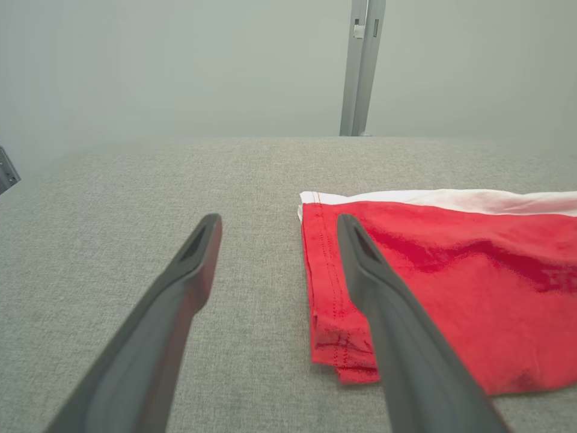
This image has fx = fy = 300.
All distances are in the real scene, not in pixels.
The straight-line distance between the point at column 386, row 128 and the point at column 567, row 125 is 47.5 centimetres.
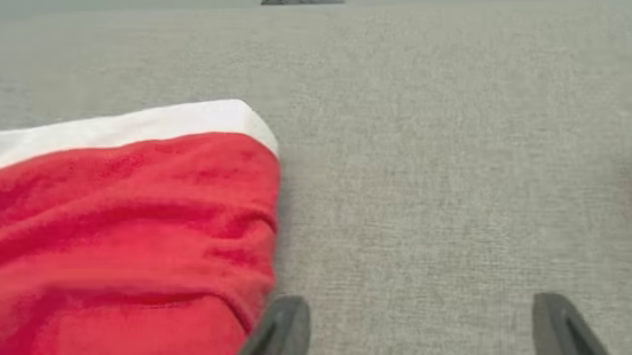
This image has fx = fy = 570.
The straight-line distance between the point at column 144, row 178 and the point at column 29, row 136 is 5.7 centimetres.
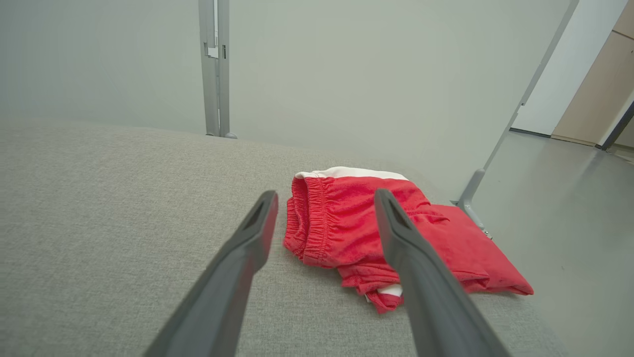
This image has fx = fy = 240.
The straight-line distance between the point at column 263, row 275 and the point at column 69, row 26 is 88.8 centimetres.
